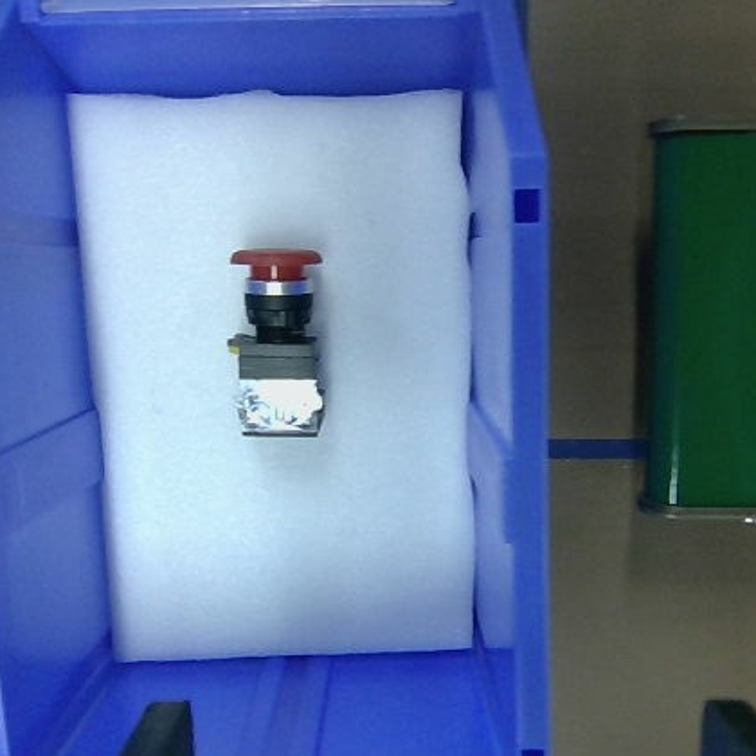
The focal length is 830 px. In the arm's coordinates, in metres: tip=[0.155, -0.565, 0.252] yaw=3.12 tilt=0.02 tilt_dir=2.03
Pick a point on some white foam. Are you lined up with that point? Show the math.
White foam: at (326, 544)
Spot straight below the gripper: (416, 479)
Offset right in the picture ≈ -0.042 m
Offset up in the picture ≈ -0.030 m
Picture right, in the arm's axes = (cos(yaw), sin(yaw)) = (cos(3.12), sin(3.12)) = (-1.000, 0.022)
Picture up, in the arm's axes = (-sin(yaw), cos(yaw)) = (-0.022, -1.000)
Move = offset right * picture right + offset up * picture up = -0.042 * (-1.000, 0.022) + (-0.030) * (-0.022, -1.000) = (0.043, 0.029) m
Goal = tip + move = (0.155, -0.565) + (0.043, 0.029) = (0.198, -0.536) m
Length of the move = sqrt(0.043^2 + 0.029^2) = 0.052 m
Lined up (within 0.02 m)? 0.052 >= 0.02, so no
